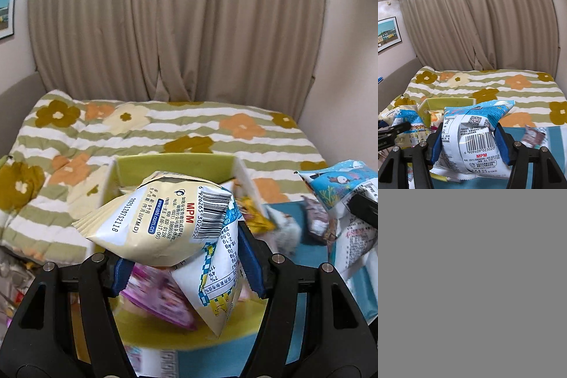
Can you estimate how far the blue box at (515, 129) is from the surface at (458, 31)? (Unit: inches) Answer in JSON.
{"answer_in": 47.6}

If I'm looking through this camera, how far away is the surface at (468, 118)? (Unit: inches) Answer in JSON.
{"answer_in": 4.1}

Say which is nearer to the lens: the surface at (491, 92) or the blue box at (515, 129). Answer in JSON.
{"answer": "blue box at (515, 129)"}

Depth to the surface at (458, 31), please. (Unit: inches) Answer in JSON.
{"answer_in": 40.5}

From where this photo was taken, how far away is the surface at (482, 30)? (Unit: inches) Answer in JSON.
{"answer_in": 39.1}

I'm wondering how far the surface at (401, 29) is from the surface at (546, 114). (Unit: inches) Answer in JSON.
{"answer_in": 82.3}

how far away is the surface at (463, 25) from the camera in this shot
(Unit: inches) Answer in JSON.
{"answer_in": 38.6}

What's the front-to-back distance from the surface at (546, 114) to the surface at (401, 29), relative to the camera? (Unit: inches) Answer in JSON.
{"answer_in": 19.0}

